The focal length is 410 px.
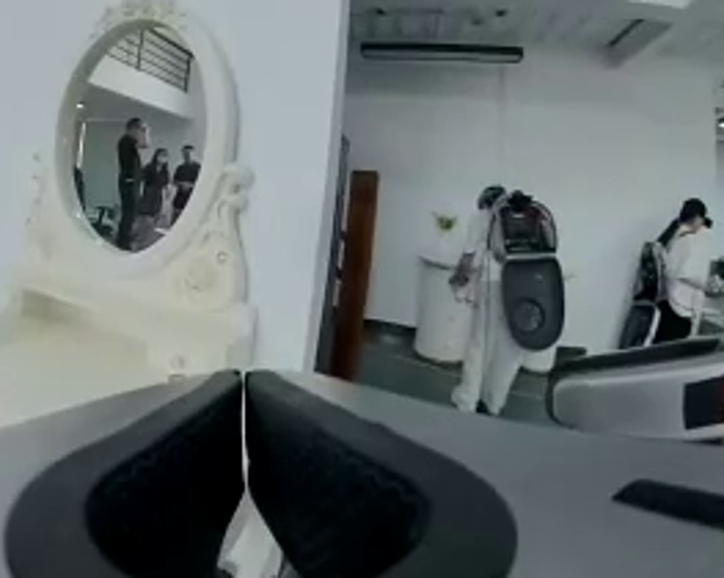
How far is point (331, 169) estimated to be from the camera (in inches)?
32.18

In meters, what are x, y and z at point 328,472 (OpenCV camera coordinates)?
(-0.006, 0.039, 0.090)

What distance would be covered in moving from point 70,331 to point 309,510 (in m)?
0.935

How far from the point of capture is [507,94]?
10.799ft

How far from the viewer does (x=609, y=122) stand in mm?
3255

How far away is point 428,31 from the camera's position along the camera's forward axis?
3.007 metres

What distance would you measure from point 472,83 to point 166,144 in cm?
316.0

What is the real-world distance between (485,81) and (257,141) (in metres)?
3.131

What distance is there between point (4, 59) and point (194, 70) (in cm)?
72.8

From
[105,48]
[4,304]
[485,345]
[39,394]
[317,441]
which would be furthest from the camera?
[485,345]

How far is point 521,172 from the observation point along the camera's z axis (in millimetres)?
3394

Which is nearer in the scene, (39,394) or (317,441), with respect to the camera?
(317,441)

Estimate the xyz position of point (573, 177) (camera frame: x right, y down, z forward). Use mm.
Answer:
(1778, -824, 3371)

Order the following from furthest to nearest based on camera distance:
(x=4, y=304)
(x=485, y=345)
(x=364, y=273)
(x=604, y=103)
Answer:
(x=604, y=103) → (x=485, y=345) → (x=364, y=273) → (x=4, y=304)

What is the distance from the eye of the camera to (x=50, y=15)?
2.501ft

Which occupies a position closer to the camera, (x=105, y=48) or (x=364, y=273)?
(x=105, y=48)

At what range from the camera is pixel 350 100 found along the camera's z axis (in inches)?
133.16

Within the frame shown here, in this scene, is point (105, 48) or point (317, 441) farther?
point (105, 48)

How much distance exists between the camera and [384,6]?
246.1 cm

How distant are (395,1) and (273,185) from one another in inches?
89.62

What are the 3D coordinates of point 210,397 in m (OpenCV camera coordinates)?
(-0.035, 0.028, 0.098)

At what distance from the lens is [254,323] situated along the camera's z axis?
0.859 m

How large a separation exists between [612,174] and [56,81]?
3868 millimetres
